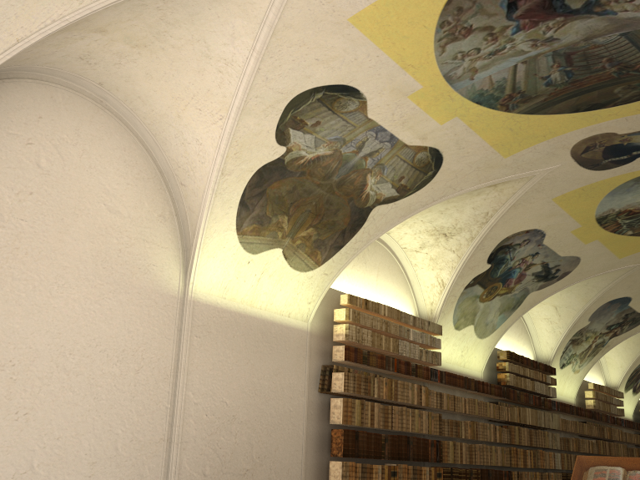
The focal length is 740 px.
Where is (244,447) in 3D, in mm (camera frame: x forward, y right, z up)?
(11844, -1202, -3321)

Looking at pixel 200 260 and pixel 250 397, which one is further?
pixel 250 397

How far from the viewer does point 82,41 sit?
29.9 feet

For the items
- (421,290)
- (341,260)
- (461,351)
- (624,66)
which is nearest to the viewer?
(624,66)

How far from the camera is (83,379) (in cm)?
961

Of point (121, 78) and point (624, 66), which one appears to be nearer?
point (121, 78)

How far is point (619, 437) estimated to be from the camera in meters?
28.0

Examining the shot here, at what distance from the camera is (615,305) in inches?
914

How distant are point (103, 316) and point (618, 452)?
76.7ft

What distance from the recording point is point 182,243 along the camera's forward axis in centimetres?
1143

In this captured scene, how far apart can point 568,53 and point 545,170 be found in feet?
13.1

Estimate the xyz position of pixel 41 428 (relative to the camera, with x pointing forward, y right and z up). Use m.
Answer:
(9.01, -3.42, -2.31)

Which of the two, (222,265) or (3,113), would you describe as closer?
(3,113)

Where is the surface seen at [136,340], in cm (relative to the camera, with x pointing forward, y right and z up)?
(1042, -260, -142)

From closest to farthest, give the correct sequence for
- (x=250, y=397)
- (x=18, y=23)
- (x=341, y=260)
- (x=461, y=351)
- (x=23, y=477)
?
1. (x=18, y=23)
2. (x=23, y=477)
3. (x=250, y=397)
4. (x=341, y=260)
5. (x=461, y=351)

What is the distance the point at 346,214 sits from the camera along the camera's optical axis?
519 inches

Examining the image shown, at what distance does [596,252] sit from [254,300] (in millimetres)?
10411

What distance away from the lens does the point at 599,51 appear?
10.6 meters

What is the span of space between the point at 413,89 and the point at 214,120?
3.04 meters

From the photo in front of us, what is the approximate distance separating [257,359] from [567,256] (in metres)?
9.74

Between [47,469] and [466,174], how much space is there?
871 cm

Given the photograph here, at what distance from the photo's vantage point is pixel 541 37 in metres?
10.3

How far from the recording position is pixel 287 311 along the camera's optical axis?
13206 millimetres
